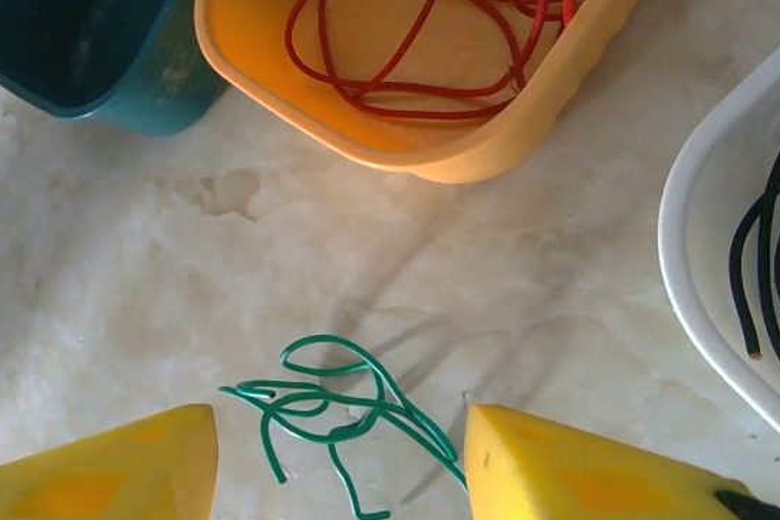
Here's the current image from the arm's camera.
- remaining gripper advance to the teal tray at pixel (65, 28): 31.0 centimeters
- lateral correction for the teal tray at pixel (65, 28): left
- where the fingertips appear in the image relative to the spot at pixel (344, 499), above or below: above
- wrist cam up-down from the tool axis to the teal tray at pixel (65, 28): up by 2.7 centimeters
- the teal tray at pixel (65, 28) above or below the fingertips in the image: above
